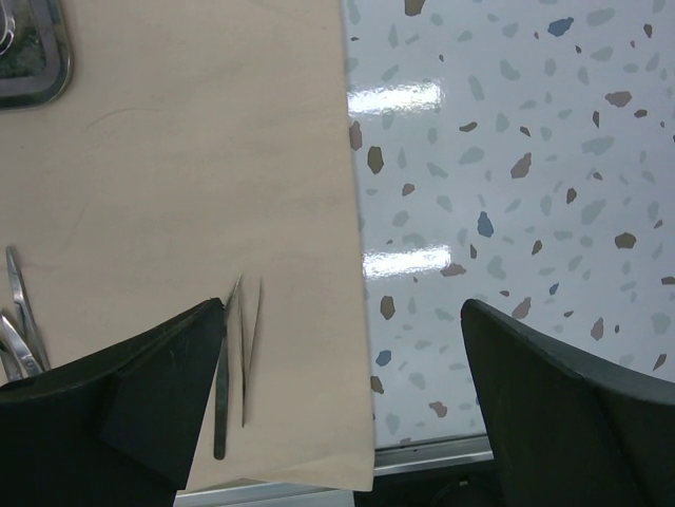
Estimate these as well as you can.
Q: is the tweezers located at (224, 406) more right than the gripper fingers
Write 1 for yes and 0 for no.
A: 0
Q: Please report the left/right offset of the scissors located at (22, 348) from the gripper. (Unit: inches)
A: 10.0 in to the left
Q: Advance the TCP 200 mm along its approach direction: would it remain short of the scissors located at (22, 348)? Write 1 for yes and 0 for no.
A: 0
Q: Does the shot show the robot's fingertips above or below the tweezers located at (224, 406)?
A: above
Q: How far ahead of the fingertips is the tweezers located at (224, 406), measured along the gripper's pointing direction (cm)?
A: 4.6 cm
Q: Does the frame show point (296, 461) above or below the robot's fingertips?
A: below
